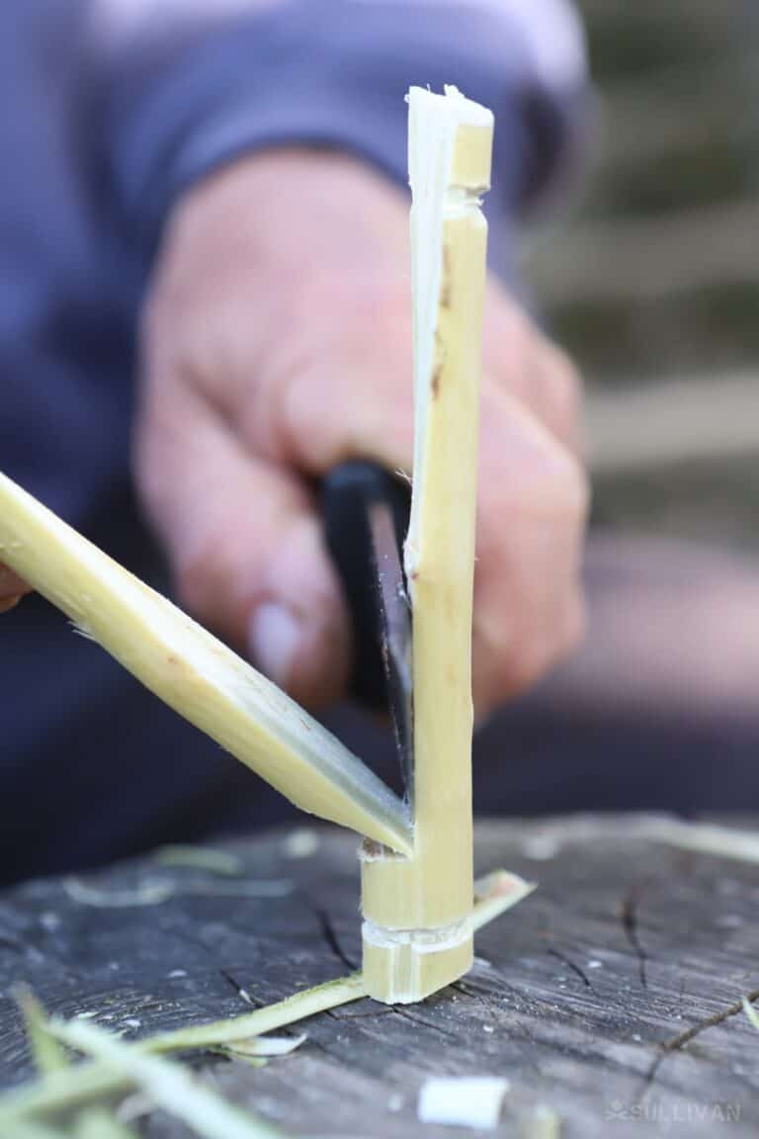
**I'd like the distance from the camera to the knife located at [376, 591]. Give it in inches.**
14 in

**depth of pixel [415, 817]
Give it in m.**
0.29 m

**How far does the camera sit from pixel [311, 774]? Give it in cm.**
29 cm

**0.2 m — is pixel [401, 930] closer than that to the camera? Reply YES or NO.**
NO

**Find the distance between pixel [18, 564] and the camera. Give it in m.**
0.28 m

